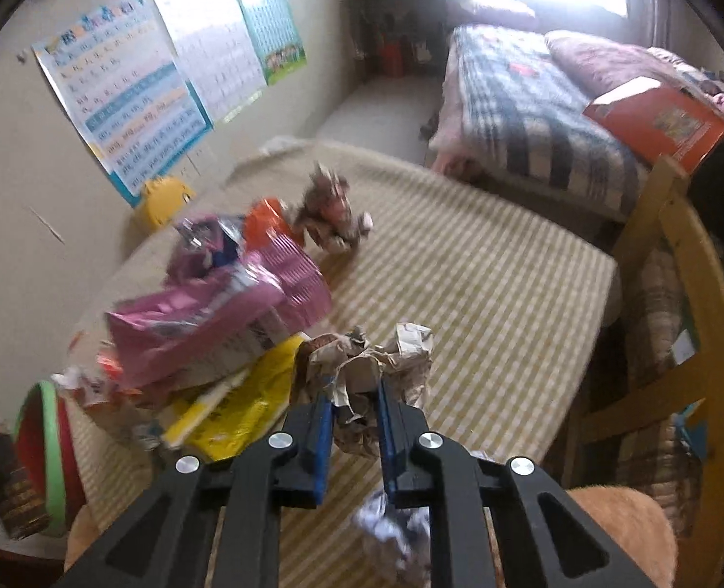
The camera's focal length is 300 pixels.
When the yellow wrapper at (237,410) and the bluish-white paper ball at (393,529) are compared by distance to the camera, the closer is the bluish-white paper ball.
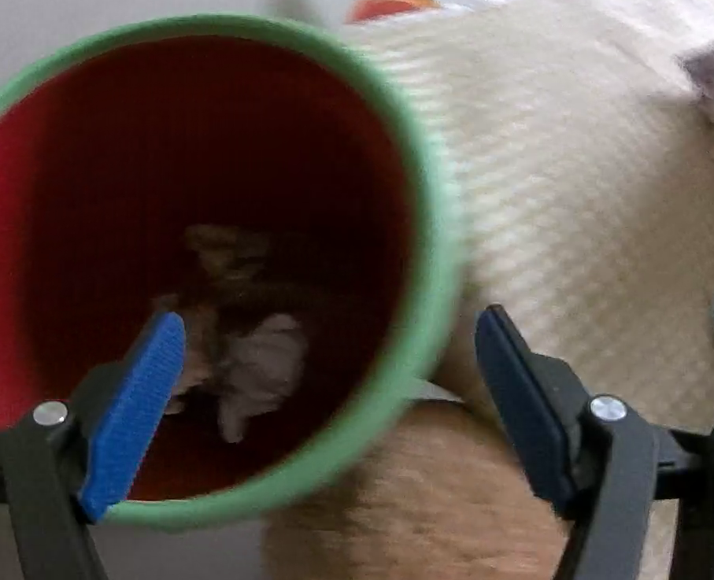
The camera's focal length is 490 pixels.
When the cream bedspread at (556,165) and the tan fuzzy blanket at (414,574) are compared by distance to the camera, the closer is the tan fuzzy blanket.
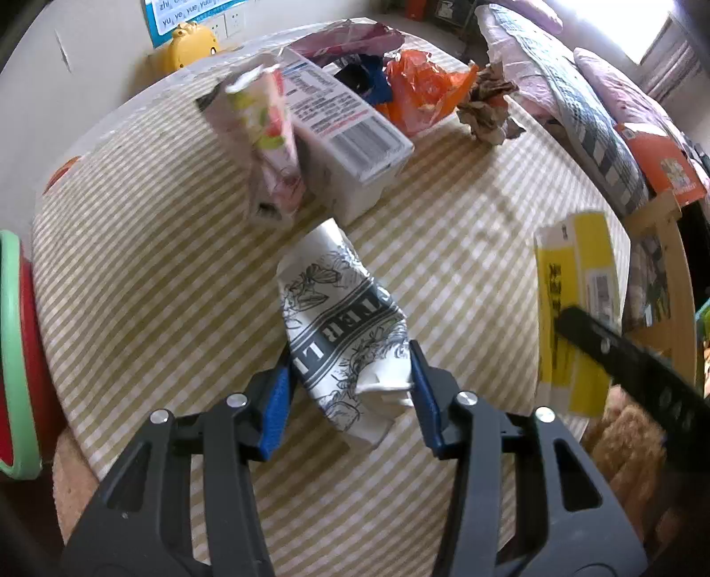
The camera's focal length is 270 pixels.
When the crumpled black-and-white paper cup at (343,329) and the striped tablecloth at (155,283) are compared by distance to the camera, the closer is the crumpled black-and-white paper cup.
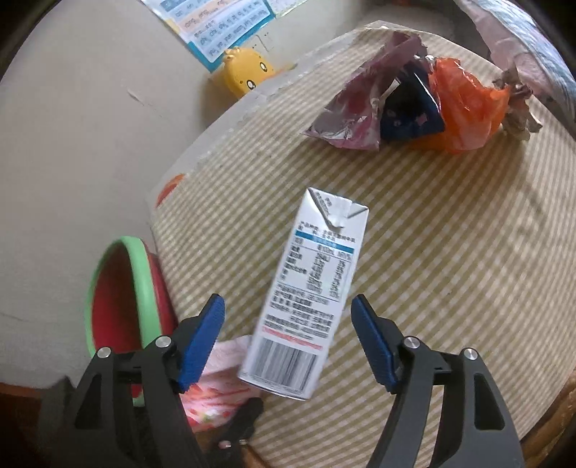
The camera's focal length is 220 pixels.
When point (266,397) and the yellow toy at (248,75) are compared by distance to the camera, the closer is point (266,397).
